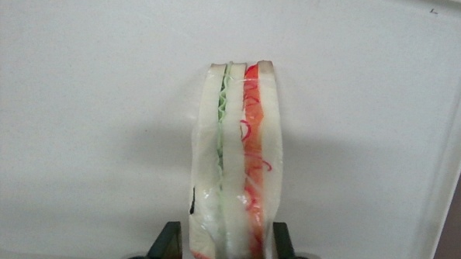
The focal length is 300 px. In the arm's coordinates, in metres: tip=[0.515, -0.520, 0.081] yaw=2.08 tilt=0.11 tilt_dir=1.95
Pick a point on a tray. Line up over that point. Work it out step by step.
Tray: pixel (93, 67)
Spot straight below the gripper: (228, 236)
Gap right in the picture ~ -0.088 m
Gap up in the picture ~ 0.095 m
Picture right, in the arm's axes = (cos(yaw), sin(yaw)) = (cos(2.08), sin(2.08)) = (-0.487, 0.873)
Picture up, in the arm's axes = (-sin(yaw), cos(yaw)) = (-0.873, -0.487)
Move = gap right * picture right + gap up * picture up = -0.088 * (-0.487, 0.873) + 0.095 * (-0.873, -0.487) = (-0.040, -0.123) m
New position = tip + move = (0.515, -0.520) + (-0.040, -0.123) = (0.475, -0.643) m
Distance to move = sqrt((-0.040)**2 + (-0.123)**2) = 0.129 m
Lined up before the move (within 0.02 m)? 0.129 >= 0.02, so no
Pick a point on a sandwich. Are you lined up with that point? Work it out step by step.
Sandwich: pixel (237, 191)
Spot straight below the gripper: (228, 236)
Gap right in the picture ~ 0.006 m
Gap up in the picture ~ 0.027 m
Picture right, in the arm's axes = (cos(yaw), sin(yaw)) = (cos(2.08), sin(2.08)) = (-0.487, 0.873)
Picture up, in the arm's axes = (-sin(yaw), cos(yaw)) = (-0.873, -0.487)
Move = gap right * picture right + gap up * picture up = 0.006 * (-0.487, 0.873) + 0.027 * (-0.873, -0.487) = (-0.026, -0.008) m
New position = tip + move = (0.515, -0.520) + (-0.026, -0.008) = (0.489, -0.528) m
Distance to move = sqrt((-0.026)**2 + (-0.008)**2) = 0.027 m
Lined up (within 0.02 m)? 0.027 >= 0.02, so no
